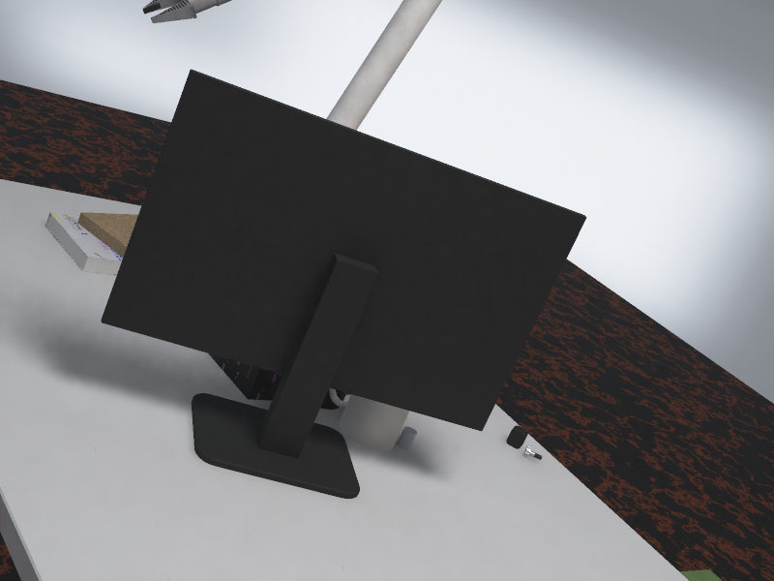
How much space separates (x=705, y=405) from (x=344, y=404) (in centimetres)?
440.9

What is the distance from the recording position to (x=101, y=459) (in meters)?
1.235

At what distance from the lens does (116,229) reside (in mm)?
1786

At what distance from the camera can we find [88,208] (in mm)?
1967

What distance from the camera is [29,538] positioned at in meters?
1.057

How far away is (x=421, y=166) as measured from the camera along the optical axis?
1.309m

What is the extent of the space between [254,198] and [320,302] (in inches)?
5.86

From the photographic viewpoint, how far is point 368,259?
134.2 cm

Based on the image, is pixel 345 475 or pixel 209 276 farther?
pixel 345 475

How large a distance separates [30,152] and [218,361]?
3.706 meters

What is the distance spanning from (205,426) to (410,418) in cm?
40.8

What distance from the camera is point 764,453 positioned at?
17.268ft

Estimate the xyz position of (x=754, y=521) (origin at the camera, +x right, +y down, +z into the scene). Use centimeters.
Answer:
(147.5, 92.7, 438.2)

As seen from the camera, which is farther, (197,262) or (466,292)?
(466,292)

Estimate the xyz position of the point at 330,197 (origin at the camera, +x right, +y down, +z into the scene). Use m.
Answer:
(-0.068, -0.111, 1.302)

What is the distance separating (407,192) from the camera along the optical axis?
1319 mm
